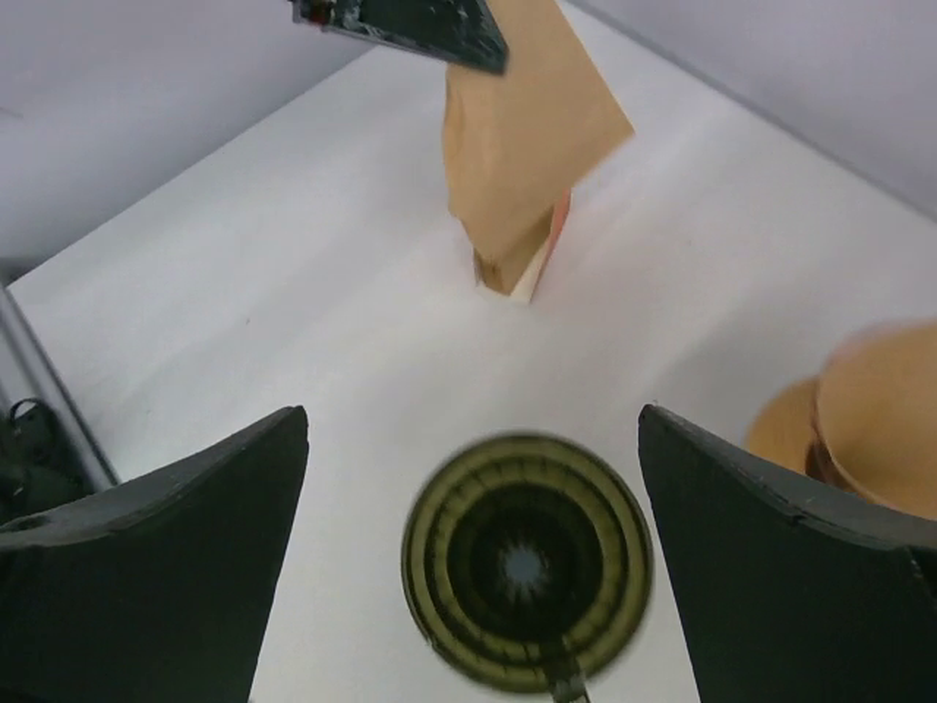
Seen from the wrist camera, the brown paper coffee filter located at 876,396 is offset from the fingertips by 20 centimetres right.
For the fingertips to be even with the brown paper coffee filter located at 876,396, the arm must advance 8 centimetres.
